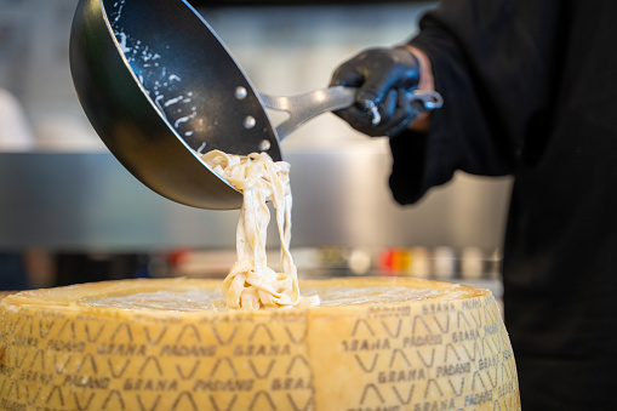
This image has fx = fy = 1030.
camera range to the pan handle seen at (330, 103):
94.0 centimeters
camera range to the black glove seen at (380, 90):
99.8 centimeters
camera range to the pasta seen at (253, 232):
79.7 centimeters
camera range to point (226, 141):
87.6 centimeters
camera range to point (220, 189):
77.9 centimeters
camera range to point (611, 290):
102.0 centimeters
